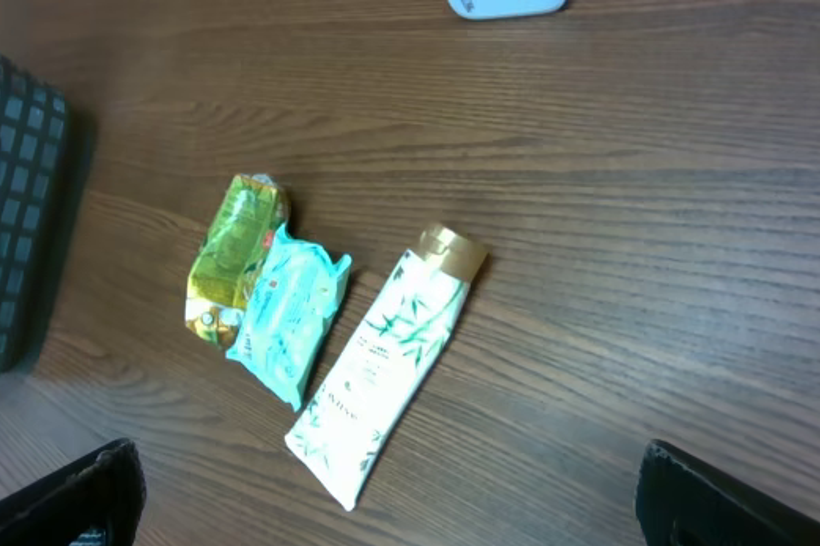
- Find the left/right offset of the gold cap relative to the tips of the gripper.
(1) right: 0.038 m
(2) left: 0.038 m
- (1) right: 0.038 m
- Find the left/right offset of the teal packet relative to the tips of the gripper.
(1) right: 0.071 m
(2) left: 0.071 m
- (2) left: 0.071 m
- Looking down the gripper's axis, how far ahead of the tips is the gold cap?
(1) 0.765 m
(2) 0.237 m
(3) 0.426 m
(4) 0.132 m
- (2) 0.237 m
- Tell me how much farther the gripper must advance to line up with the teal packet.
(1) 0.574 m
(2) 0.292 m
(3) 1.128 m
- (2) 0.292 m
